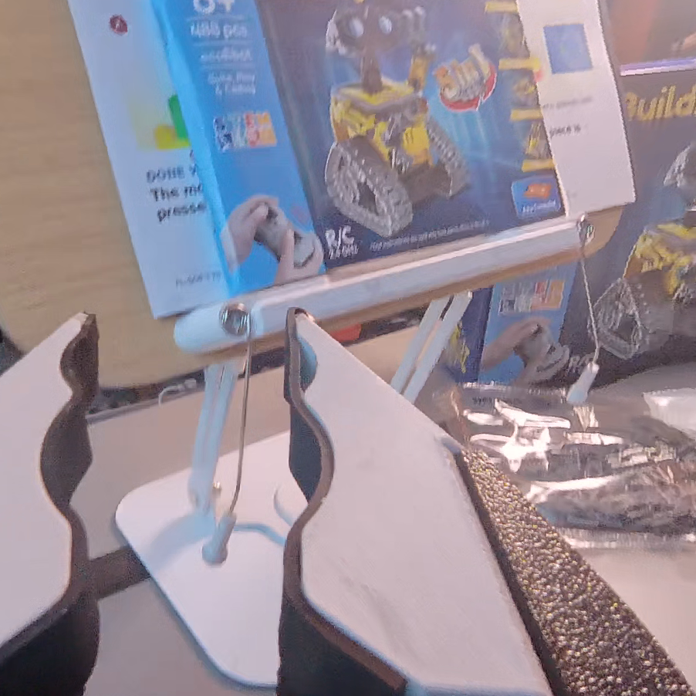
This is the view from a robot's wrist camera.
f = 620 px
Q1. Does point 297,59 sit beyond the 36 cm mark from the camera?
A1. no

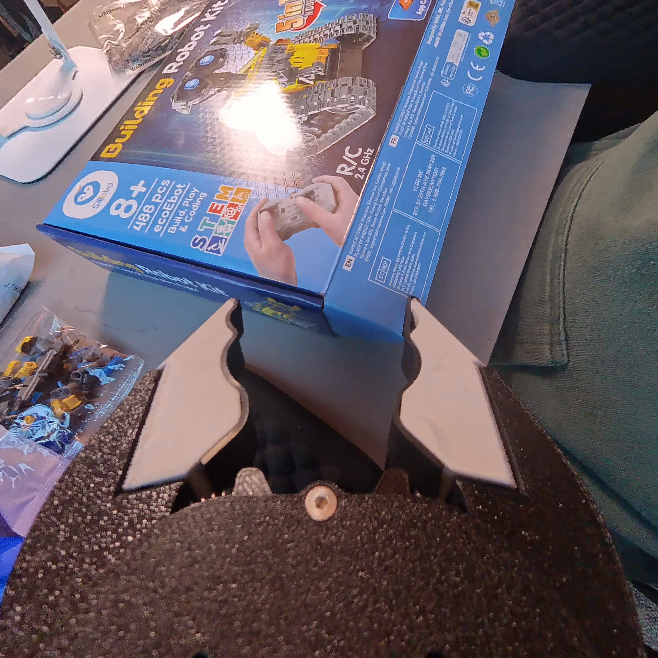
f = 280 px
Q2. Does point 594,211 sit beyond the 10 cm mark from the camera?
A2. yes

